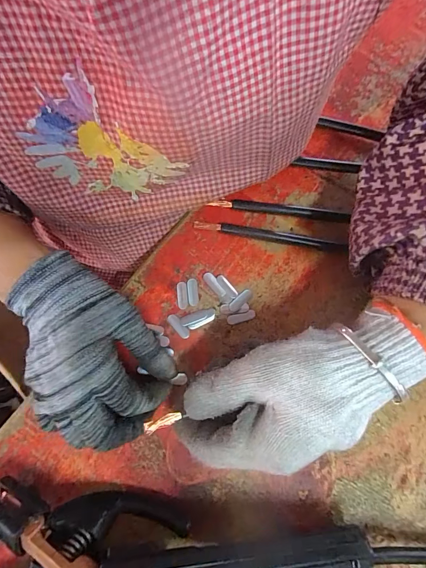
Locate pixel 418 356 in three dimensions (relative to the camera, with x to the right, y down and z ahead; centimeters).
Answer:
(10.2, 3.6, 16.8)

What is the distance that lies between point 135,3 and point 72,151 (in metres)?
0.104

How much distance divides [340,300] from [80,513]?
0.235 meters

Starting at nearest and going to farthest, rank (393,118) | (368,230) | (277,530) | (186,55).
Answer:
(186,55), (368,230), (277,530), (393,118)

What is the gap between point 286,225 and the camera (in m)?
0.289

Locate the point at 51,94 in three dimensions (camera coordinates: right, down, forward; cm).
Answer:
(-8.7, -10.2, 18.3)

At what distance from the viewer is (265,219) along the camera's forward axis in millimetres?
292

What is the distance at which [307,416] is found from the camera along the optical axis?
17.5 cm

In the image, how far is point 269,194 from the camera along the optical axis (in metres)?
0.296

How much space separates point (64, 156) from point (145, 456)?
8.41 inches

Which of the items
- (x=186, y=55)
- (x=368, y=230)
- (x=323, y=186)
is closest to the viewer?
(x=186, y=55)

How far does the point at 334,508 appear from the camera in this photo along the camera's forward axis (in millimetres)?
231

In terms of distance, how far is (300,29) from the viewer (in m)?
0.166

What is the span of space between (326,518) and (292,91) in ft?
0.894

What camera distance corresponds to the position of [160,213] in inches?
11.74

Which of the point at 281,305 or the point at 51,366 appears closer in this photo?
the point at 51,366

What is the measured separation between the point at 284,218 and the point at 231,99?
128 mm

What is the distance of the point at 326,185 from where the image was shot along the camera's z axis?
11.75 inches

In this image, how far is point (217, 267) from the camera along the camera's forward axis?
28.1 centimetres

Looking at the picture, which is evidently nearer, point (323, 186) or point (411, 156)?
point (411, 156)

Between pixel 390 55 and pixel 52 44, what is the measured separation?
32.3 centimetres

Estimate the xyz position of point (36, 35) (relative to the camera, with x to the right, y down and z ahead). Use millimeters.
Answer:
(-84, -118, 162)

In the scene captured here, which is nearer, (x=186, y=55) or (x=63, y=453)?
(x=186, y=55)
